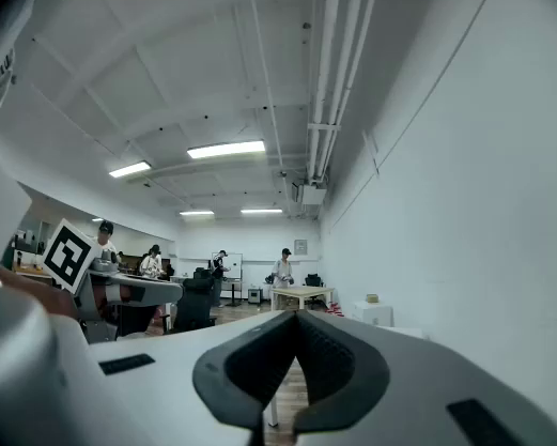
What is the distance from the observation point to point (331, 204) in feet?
12.31

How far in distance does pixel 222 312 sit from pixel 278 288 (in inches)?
69.59

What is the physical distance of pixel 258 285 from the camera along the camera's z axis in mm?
5573

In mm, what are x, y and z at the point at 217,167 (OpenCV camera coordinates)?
(-1440, -1301, 3668)

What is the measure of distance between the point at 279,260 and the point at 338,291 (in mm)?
1534

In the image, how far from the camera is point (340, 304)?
279.0 cm

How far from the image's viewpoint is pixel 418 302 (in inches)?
31.79

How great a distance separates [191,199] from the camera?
5357 mm

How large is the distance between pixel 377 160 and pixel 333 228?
2356 mm

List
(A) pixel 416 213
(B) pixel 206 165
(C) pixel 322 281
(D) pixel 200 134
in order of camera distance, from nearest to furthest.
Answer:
(A) pixel 416 213
(D) pixel 200 134
(B) pixel 206 165
(C) pixel 322 281

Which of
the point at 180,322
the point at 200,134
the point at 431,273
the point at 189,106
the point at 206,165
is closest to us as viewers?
the point at 431,273

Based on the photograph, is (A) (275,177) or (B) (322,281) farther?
(B) (322,281)

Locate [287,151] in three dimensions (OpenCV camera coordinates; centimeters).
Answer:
(16.6, -156.8, 340.4)

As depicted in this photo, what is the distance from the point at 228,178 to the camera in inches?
166.37

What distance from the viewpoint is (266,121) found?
106.69 inches

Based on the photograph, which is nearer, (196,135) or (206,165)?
(196,135)

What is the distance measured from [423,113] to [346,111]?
1993 mm

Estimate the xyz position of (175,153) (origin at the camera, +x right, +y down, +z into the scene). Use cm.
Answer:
(-243.2, -163.1, 341.6)

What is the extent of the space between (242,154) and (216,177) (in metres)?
1.17

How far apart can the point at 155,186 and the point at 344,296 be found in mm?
5978

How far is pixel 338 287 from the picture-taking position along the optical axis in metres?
3.03

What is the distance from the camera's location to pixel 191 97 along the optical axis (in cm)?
212.7

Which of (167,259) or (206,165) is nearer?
(206,165)
